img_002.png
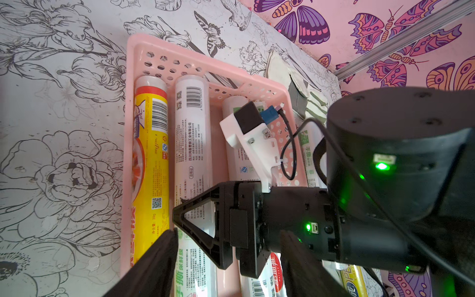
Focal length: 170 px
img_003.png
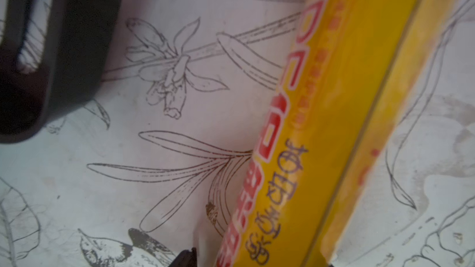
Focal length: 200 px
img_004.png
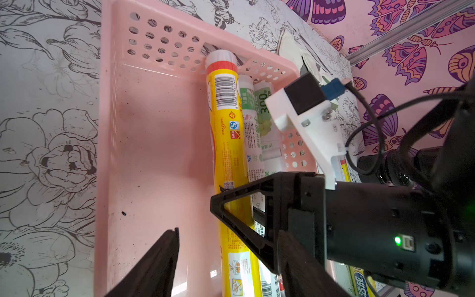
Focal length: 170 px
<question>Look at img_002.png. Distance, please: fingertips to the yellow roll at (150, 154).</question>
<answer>Looks like 13.7 centimeters.</answer>
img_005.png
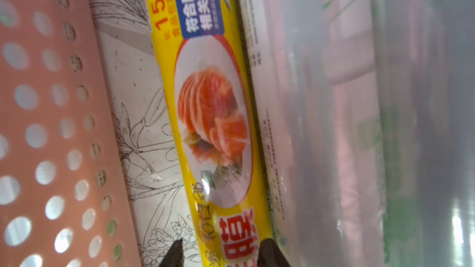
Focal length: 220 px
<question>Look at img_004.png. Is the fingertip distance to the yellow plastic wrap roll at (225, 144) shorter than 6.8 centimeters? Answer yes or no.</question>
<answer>No</answer>
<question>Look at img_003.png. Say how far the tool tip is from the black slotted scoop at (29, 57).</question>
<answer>Close to 13.0 centimeters.</answer>
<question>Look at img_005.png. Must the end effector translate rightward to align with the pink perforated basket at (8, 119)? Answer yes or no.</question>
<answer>No</answer>
